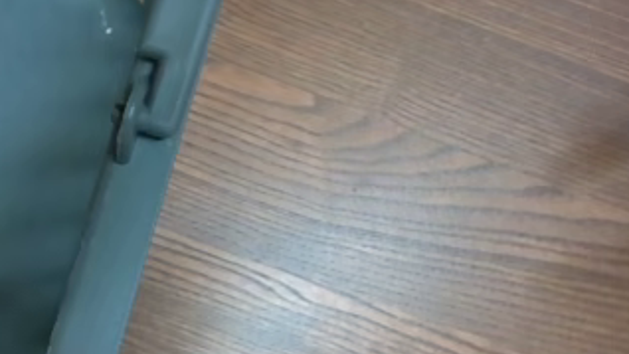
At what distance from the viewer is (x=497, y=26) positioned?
492 mm

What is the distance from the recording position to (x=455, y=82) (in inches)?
18.86

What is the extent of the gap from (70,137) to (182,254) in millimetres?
105

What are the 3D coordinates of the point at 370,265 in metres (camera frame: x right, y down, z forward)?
(0.037, 0.061, 0.447)

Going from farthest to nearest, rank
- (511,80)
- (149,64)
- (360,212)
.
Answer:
(511,80) > (360,212) > (149,64)

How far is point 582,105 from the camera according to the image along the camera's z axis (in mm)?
498

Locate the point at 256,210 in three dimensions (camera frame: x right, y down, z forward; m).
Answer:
(-0.040, 0.023, 0.434)

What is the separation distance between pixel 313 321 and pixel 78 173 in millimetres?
183

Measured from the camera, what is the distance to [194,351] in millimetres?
412

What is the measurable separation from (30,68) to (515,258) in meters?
0.35

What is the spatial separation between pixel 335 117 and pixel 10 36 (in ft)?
0.73

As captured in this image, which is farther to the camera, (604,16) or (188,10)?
(604,16)

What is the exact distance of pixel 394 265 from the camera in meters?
0.45

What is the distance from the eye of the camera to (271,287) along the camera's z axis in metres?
0.43

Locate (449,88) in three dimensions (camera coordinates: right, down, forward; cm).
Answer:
(9.2, -6.1, 47.7)

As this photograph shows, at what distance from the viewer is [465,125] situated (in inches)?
18.74

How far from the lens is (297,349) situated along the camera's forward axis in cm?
42.7

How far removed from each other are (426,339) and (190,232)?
0.18 meters

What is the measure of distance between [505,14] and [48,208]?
0.35 metres

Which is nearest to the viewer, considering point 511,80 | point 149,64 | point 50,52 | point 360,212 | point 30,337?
point 149,64

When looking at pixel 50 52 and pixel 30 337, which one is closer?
pixel 30 337

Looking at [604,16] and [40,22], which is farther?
[604,16]

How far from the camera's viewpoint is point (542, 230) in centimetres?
47.8
